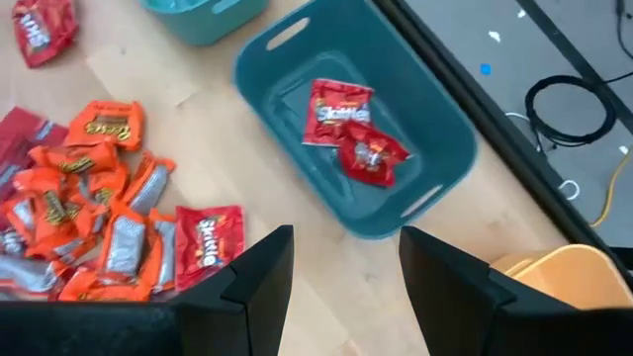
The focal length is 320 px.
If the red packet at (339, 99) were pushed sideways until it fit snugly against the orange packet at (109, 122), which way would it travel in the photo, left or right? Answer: left
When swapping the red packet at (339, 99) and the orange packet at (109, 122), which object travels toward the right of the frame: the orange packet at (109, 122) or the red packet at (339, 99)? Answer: the orange packet
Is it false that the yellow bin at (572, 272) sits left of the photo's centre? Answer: yes
